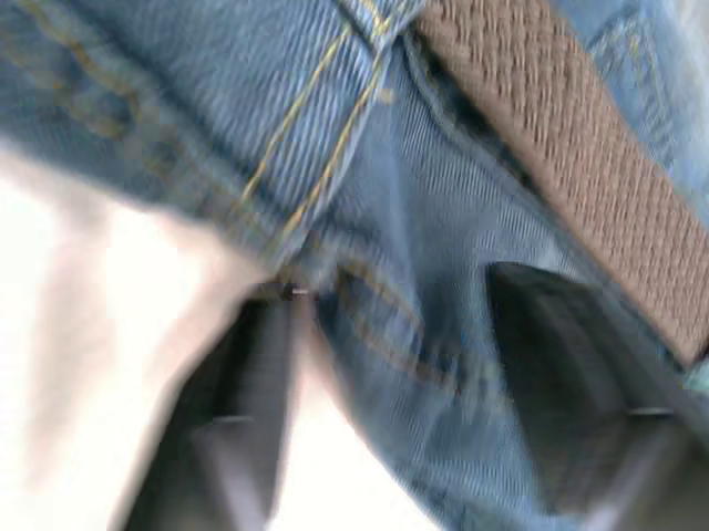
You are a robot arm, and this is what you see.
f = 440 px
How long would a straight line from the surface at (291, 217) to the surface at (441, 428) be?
approx. 6.6 centimetres

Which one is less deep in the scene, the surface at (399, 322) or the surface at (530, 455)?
the surface at (530, 455)

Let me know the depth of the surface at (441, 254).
approx. 11.0 centimetres

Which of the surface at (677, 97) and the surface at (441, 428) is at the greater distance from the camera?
the surface at (677, 97)

